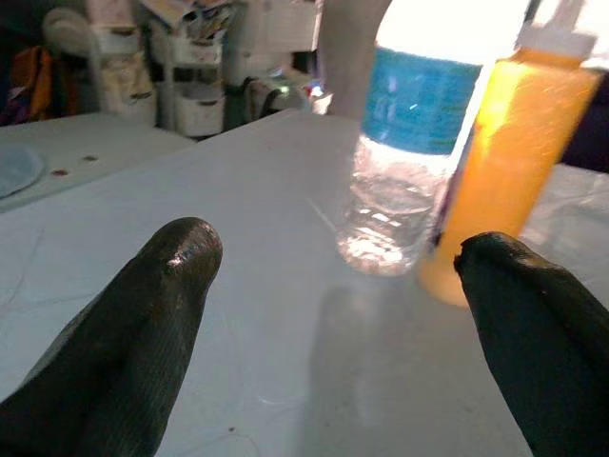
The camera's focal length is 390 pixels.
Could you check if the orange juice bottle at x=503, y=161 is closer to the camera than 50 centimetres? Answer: yes
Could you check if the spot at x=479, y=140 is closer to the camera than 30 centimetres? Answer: yes
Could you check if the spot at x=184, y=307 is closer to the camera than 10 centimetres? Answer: yes
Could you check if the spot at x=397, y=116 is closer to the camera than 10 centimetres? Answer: no
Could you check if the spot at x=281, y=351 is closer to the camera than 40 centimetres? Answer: yes
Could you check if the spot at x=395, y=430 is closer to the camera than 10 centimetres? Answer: no
